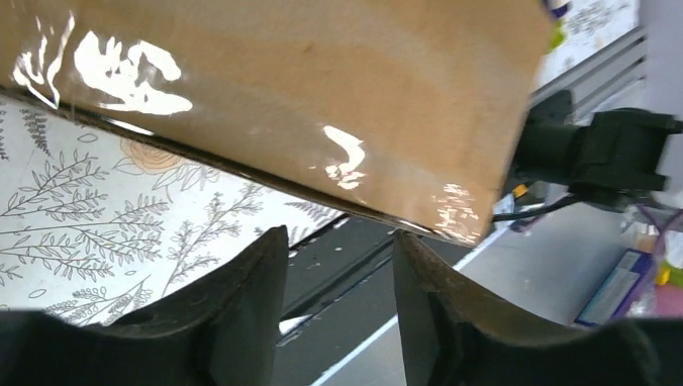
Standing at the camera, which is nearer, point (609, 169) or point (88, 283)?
point (88, 283)

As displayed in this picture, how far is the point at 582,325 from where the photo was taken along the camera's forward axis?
25.39 inches

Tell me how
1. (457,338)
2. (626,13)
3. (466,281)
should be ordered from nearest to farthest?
(457,338)
(466,281)
(626,13)

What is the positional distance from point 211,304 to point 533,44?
6.71 inches

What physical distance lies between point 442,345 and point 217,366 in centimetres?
3.6

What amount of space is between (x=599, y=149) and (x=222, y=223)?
1.051 ft

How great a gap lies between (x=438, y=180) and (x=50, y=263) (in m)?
0.216

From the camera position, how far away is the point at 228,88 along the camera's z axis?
0.120 m

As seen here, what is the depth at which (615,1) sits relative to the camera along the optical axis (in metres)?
0.542

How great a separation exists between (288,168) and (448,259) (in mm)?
341

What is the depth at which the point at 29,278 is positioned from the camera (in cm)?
23.7

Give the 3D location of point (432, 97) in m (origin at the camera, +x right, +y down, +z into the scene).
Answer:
(0.034, -0.035, 0.159)

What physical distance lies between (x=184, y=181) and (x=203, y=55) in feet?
0.571

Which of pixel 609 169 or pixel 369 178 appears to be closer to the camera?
pixel 369 178

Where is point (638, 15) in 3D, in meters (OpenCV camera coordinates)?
(0.422, -0.253, 0.602)

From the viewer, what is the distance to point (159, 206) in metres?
0.269

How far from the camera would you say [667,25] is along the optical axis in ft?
1.912

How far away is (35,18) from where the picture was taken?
0.096m

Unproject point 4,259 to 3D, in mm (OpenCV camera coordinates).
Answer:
(-177, 35, 229)

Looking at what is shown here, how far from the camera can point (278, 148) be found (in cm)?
13.1

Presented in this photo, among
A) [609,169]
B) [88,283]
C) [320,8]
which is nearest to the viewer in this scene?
[320,8]

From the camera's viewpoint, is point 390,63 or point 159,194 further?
point 159,194

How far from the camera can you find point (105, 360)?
42 mm
